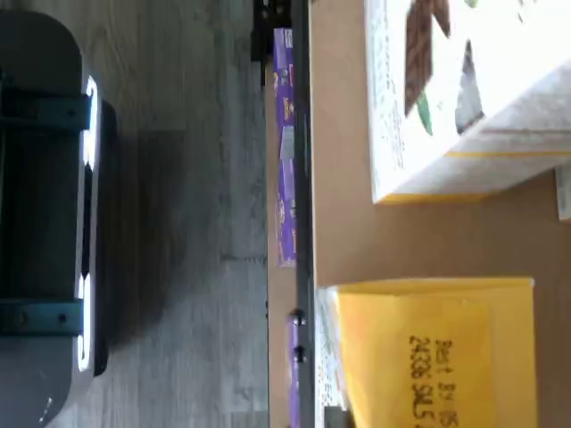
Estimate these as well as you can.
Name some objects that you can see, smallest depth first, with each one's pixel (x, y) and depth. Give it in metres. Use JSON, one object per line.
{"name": "white food box", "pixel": [466, 102], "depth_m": 0.146}
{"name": "purple box", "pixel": [283, 83], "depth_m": 0.740}

